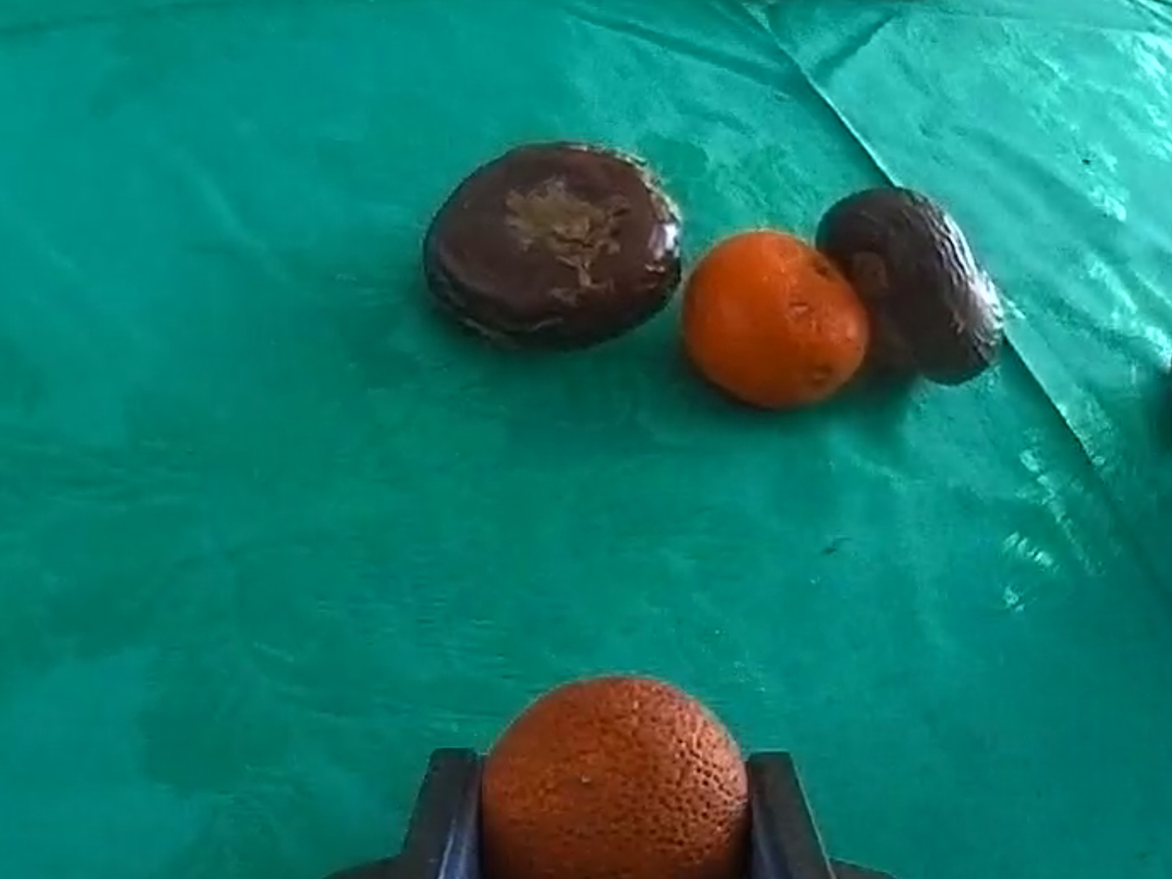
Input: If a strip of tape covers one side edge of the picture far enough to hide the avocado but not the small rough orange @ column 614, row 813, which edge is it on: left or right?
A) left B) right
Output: B
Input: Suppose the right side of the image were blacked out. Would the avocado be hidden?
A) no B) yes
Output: B
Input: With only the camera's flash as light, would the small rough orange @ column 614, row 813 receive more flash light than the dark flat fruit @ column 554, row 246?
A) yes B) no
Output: A
